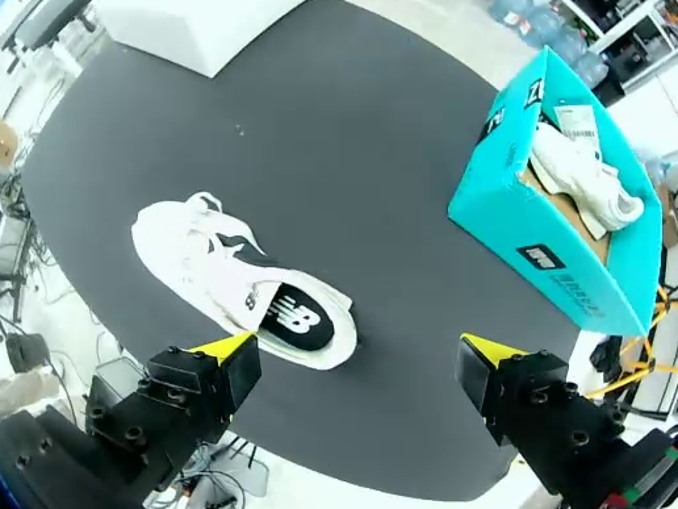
Query: I need the actual distance from pixel [162, 416] to pixel [427, 471], not the on-screen one. (Unit: inches) Digits only.
Result: 17.6
Query: Which of pixel [480, 375] or pixel [162, 416] is the shorter distance from the camera?
Result: pixel [162, 416]
Query: Depth-wise, which is further back, pixel [442, 12] or pixel [509, 270]?
Result: pixel [442, 12]
Query: Give the depth of pixel [427, 471] relative to the camera. (Unit: inches) Digits only.
Result: 12.8
Query: Find the distance between pixel [181, 329] and the camera. (Unit: inches) Digits only.
Result: 12.2
Query: How much distance separates the camera from pixel [463, 307], in inches? Digits only.
Result: 13.8
